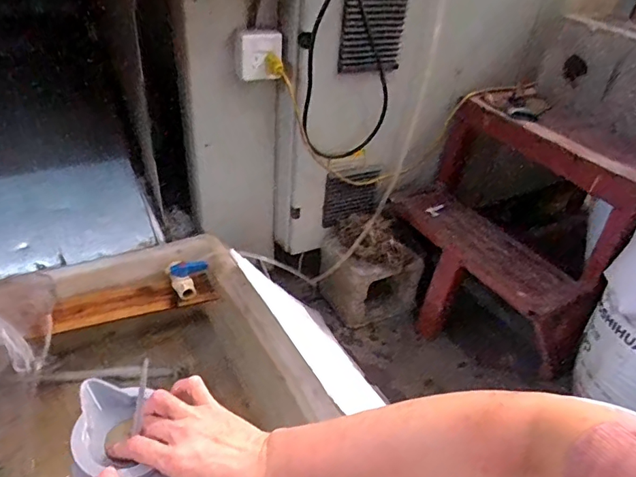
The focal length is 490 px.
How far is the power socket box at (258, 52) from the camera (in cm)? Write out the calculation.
Edges: (258, 29), (258, 80)
True size: about 10.3 cm
Size in pixels = 80 - 29 = 51 px
Distance from the camera = focal length * true size / size in pixels = 490 * 10.3 / 51 = 99.0 cm
